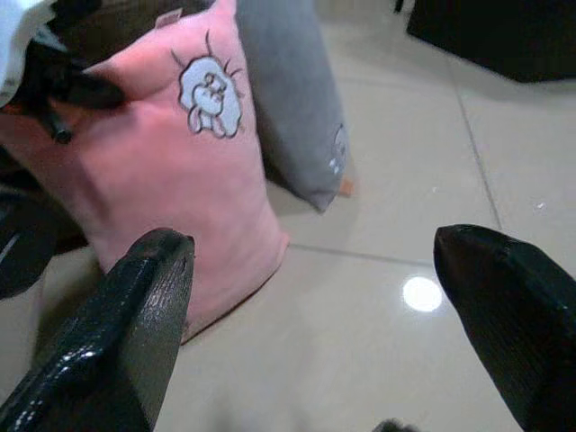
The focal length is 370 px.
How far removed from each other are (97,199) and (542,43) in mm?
1026

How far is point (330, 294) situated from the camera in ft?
1.80

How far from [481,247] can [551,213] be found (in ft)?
2.44

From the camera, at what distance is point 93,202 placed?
34.4 centimetres

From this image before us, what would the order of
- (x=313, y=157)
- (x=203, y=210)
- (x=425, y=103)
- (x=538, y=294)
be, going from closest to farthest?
(x=538, y=294), (x=203, y=210), (x=313, y=157), (x=425, y=103)

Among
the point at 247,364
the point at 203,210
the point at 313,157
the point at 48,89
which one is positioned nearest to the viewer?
the point at 48,89

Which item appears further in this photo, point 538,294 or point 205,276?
point 205,276

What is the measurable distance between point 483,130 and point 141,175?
771 millimetres

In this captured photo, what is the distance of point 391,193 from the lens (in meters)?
0.69

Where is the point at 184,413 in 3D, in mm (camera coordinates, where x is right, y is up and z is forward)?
(-124, -238, 437)

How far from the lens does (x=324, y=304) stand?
1.758 feet

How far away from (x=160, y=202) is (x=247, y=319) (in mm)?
230

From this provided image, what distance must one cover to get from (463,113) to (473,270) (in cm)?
89.9

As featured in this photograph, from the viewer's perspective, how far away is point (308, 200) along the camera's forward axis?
0.65 m

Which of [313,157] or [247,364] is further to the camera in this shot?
[313,157]

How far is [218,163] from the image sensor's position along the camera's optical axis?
39.0 centimetres

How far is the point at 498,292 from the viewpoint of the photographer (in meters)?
0.07

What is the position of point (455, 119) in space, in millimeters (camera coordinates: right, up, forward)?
(392, 221, 849)

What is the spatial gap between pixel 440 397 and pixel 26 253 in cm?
47.8

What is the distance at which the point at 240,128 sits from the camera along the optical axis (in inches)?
16.01

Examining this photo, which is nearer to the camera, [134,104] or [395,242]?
[134,104]

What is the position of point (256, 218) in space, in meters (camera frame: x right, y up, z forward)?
(-0.040, -0.005, 0.464)

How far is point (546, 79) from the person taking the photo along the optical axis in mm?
937
